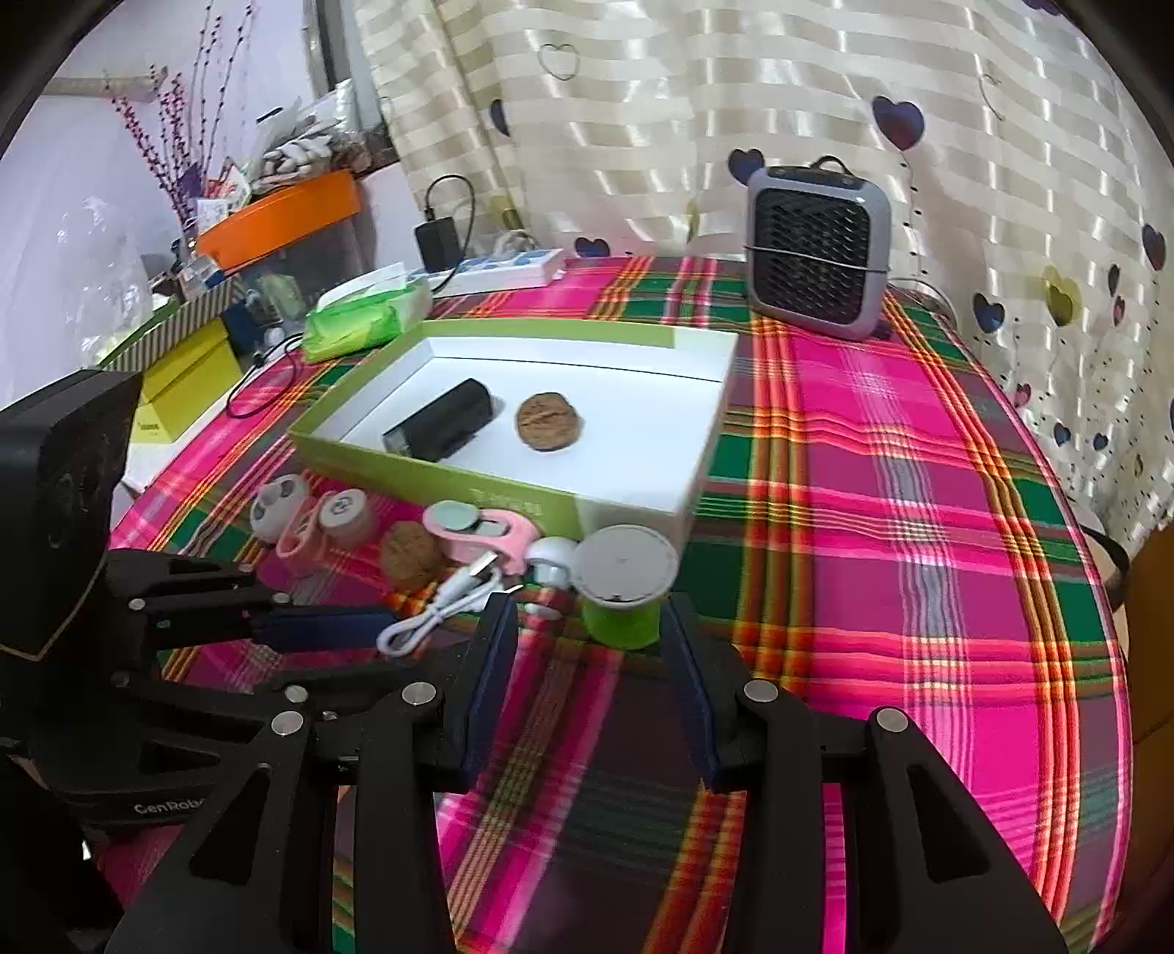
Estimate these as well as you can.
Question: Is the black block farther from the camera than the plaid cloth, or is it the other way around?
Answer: The black block

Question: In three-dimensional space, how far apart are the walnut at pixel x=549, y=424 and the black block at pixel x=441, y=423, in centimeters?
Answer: About 6.1 cm

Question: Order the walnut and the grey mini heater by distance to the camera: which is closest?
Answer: The walnut

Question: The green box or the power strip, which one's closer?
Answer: The green box

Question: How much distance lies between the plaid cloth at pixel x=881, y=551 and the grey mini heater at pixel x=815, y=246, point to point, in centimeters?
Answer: About 23.4 cm

